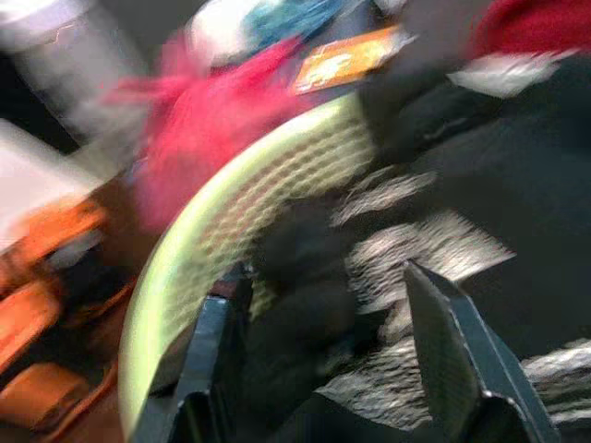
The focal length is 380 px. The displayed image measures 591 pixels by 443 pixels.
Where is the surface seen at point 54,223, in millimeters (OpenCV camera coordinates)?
(-205, 3, 312)

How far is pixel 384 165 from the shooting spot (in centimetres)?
24.4

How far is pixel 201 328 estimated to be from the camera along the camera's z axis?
7.8cm

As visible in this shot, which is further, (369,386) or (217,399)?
(369,386)

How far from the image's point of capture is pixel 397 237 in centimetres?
18.3

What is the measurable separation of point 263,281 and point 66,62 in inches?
10.41

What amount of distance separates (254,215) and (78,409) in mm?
181

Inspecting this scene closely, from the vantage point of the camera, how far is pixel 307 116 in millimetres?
279

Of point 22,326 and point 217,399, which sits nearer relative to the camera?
point 217,399

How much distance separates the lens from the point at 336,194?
25.9cm

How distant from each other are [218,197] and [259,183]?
31 mm

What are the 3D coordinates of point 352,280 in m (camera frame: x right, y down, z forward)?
(0.026, 0.029, 0.181)

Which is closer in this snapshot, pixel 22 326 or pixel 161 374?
pixel 161 374

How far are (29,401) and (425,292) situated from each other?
0.258m

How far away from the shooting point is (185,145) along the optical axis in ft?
1.096

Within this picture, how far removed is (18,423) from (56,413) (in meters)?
0.021

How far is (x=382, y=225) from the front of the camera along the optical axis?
7.66 inches

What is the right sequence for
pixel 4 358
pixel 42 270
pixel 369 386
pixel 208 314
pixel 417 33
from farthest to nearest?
pixel 417 33 → pixel 42 270 → pixel 4 358 → pixel 369 386 → pixel 208 314

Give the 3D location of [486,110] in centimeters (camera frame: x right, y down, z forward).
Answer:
(10.5, -6.1, 20.7)

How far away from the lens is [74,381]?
0.829 ft

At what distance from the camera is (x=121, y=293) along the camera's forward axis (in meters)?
0.331

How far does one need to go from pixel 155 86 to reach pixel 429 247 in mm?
279

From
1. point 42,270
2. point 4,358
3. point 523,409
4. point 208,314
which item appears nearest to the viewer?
point 523,409
